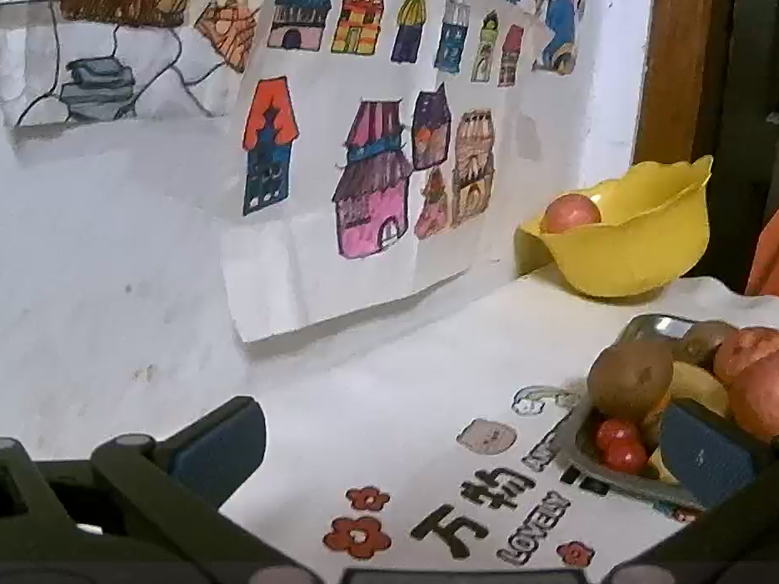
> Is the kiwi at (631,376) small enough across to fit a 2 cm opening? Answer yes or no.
No
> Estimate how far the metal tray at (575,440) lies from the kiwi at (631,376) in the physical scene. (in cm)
5.1
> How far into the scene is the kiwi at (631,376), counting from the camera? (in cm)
35.4
